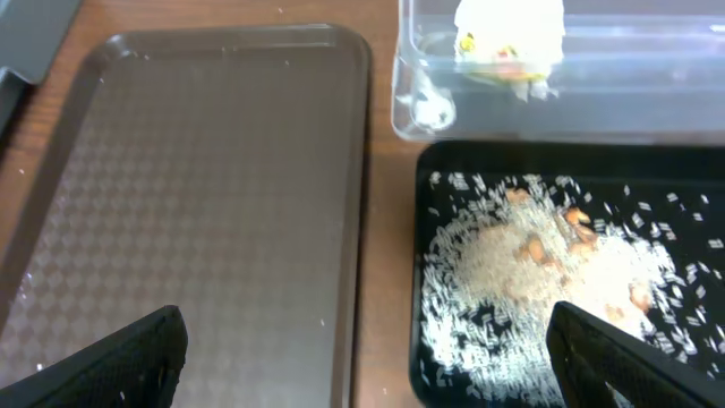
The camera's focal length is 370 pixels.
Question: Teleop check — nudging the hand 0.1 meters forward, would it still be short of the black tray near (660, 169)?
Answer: Yep.

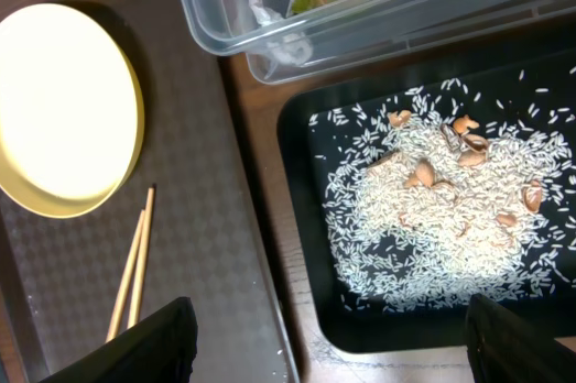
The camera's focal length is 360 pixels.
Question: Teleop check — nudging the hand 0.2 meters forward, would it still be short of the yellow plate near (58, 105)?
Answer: Yep.

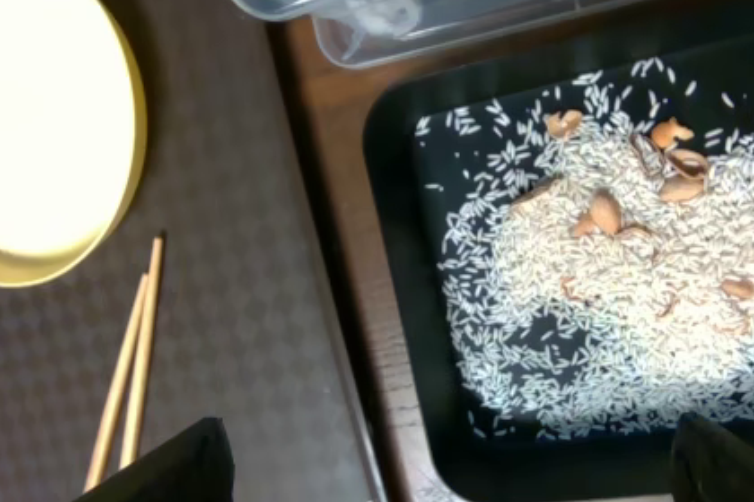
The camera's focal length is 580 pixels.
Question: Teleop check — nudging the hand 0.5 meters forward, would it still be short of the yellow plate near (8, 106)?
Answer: Nope.

